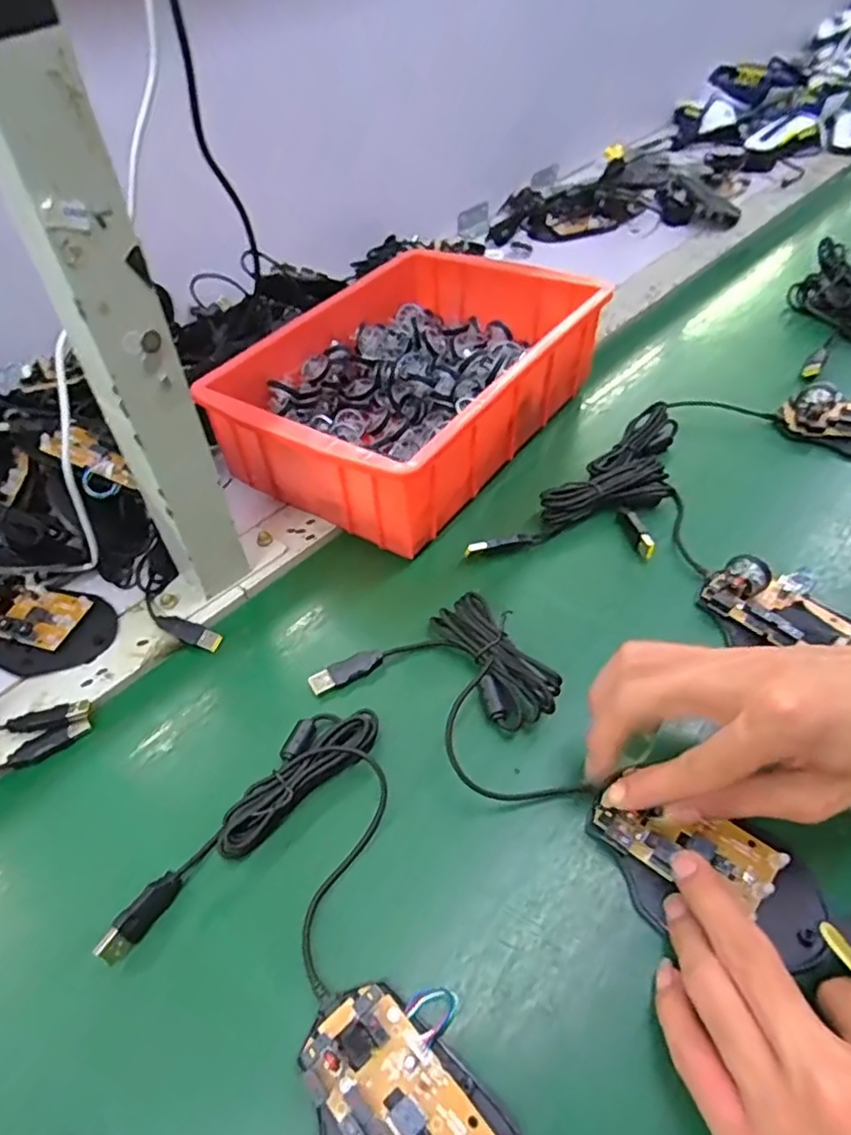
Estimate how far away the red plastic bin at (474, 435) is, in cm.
49.9
